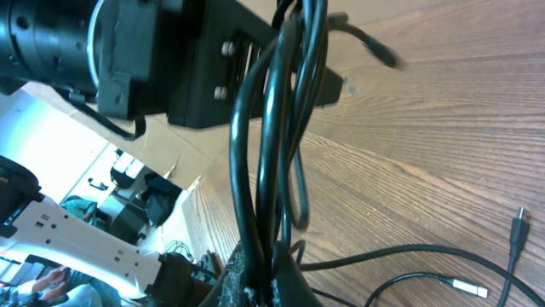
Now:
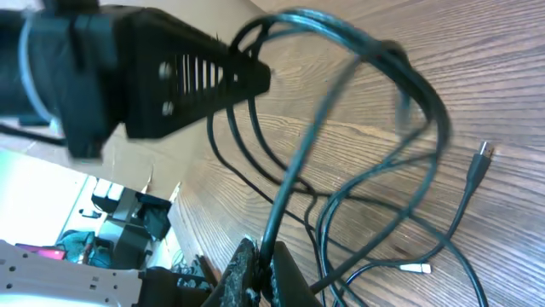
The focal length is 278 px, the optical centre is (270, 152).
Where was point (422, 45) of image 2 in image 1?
[484, 103]
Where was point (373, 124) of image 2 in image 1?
[421, 166]
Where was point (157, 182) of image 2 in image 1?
[180, 171]
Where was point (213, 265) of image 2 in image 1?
[223, 264]
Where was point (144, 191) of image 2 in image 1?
[166, 176]
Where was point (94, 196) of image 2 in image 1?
[113, 170]
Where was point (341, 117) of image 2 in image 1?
[387, 152]
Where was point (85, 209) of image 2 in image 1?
[94, 179]
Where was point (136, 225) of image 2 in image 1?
[137, 206]
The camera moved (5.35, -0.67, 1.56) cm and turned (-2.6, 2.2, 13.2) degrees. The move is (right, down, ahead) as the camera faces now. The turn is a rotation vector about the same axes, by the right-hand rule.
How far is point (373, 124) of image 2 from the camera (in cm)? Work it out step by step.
Same point in image 1: (421, 166)
Lens distortion: small
Without the rotation = (421, 166) rotated by (2.6, -2.2, -13.2) degrees = (406, 120)
Parallax in x = 406 - 373 = 33 px
Pixels from centre = 406 - 270 = 136 px
Depth = (focal length * move right - pixels from centre * move ahead) / parallax = (278 * 5.35 - 136 * 1.56) / 33 = (1487.3 - 212.16) / 33 = 1275.14 / 33 = 38.6 cm
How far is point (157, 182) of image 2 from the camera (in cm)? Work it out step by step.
Same point in image 1: (180, 171)
Lens distortion: small
Without the rotation = (180, 171) rotated by (2.6, -2.2, -13.2) degrees = (174, 180)
Parallax in x = 174 - 157 = 17 px
Pixels from centre = 174 - 270 = -96 px
Depth = (focal length * move right - pixels from centre * move ahead) / parallax = (278 * 5.35 - (-96) * 1.56) / 17 = (1487.3 - (-149.76)) / 17 = 1637.06 / 17 = 96.3 cm
